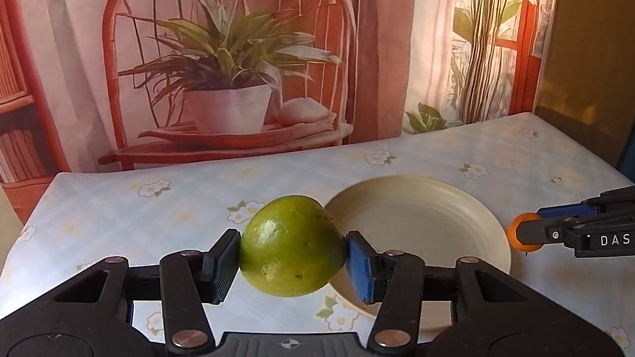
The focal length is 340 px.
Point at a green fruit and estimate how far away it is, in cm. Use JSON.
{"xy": [293, 248], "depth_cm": 12.6}
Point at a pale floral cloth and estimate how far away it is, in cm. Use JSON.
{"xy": [513, 163], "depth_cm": 43.7}
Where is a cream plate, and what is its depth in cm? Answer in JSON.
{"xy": [429, 219], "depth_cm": 35.0}
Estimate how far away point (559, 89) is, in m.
0.633
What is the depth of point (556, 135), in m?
0.497
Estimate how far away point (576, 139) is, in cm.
65.5
